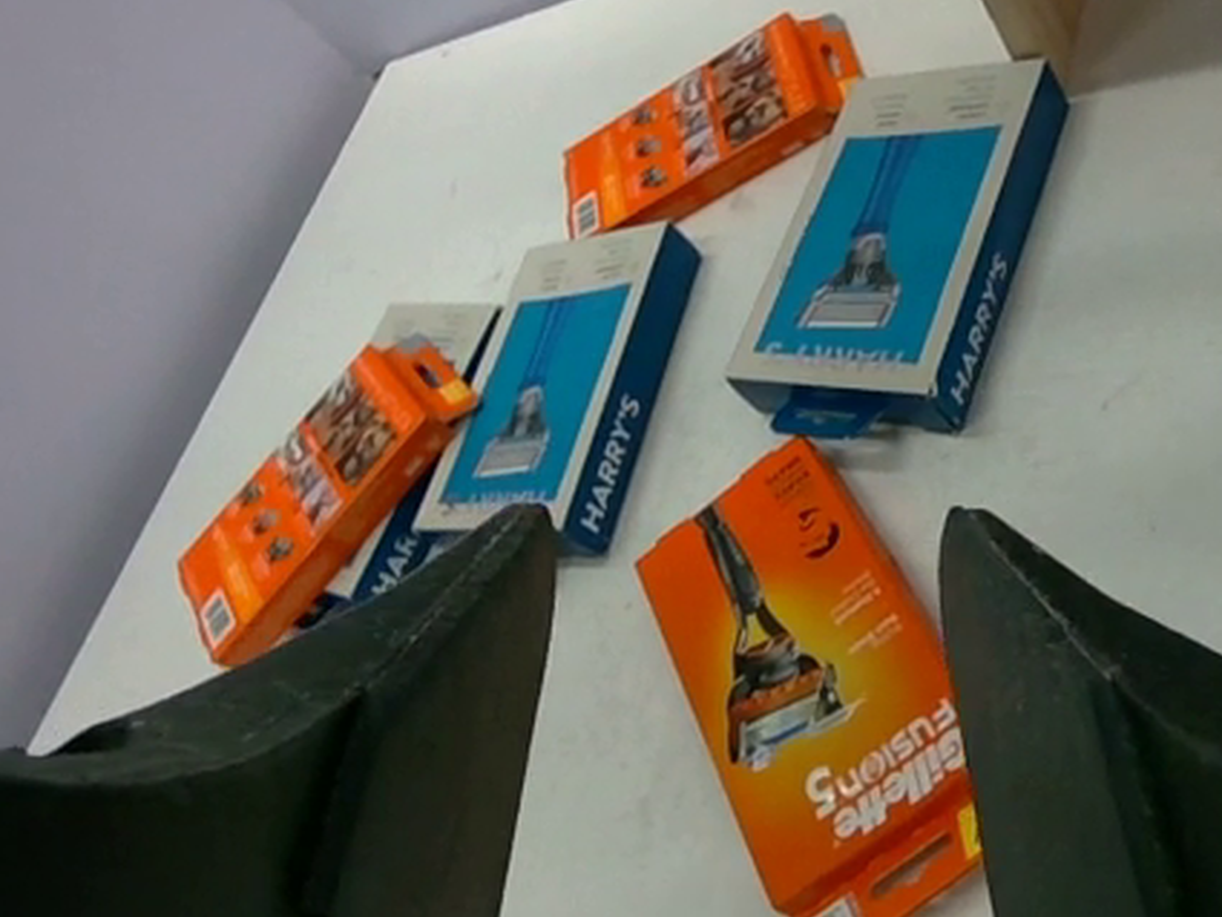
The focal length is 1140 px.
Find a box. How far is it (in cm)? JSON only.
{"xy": [878, 309], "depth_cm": 51.3}
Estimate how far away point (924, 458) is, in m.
0.496
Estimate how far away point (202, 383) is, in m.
0.931
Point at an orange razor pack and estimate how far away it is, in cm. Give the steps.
Location: (309, 507)
Opposite edges: (201, 633), (442, 355)
Size in the image = sqrt((442 - 201)^2 + (633 - 355)^2) = 368 px
Real size: about 20.0 cm
Depth = focal length * real size / size in the image = 1140 * 20.0 / 368 = 62.0 cm
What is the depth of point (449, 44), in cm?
100.1
